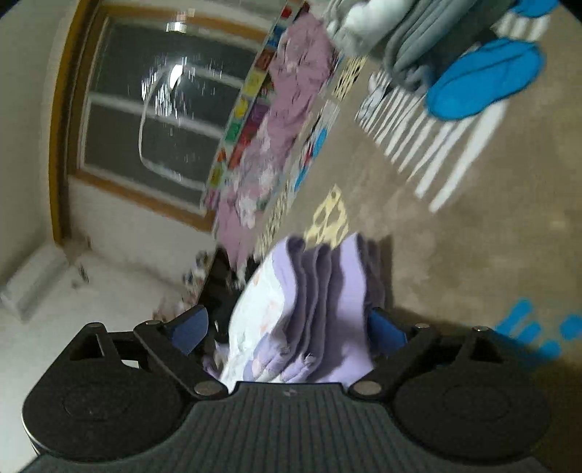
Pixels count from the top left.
- In this picture, how far from the camera is pixel 59,223? (Unit: centimetres) Format: JSON
- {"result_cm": 200}
- Which one is closer up, pixel 146,313 or pixel 387,262? Format: JSON
- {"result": "pixel 387,262"}
- How far from the camera would you say pixel 181,190 is? (Unit: centimetres) Format: JSON
- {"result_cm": 194}
- Given pixel 319,54 and pixel 160,290, return the one farther from the camera. Format: JSON
- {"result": "pixel 160,290"}
- i need the depth for pixel 152,334
(Unit: centimetres) Format: JSON
- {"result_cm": 8}
- how far away is pixel 160,290 from pixel 387,262
(Unit: centimetres) Format: JSON
- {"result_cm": 252}
- What's the distance between pixel 181,190 and pixel 152,334? (Unit: centimetres) Format: JSON
- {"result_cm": 206}
